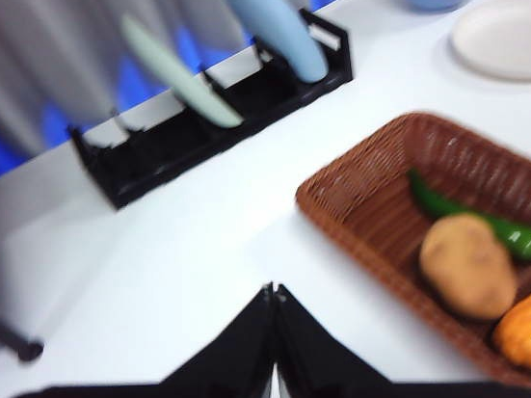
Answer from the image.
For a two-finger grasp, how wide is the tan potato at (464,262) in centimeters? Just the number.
6.5

